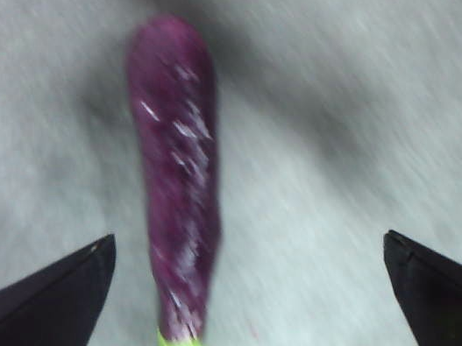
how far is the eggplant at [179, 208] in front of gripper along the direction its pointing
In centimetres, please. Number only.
4.5
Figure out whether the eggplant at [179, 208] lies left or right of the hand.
left
